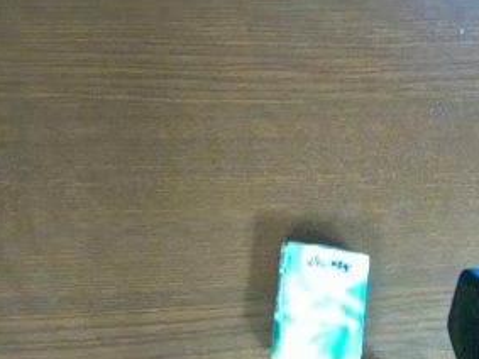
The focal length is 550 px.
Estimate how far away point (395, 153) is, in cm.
38.9
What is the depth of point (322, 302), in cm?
34.2
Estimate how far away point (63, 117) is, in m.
0.389
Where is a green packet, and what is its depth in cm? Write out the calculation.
Position in the image: (324, 270)
Endpoints: (275, 305), (365, 314)
Span in the image = √((365 - 275)² + (314 - 305)²) = 90 px
Physical span ≈ 5.5 cm
Distance = focal length · physical span / span in the image = 550 · 5.5 / 90 = 33.6 cm
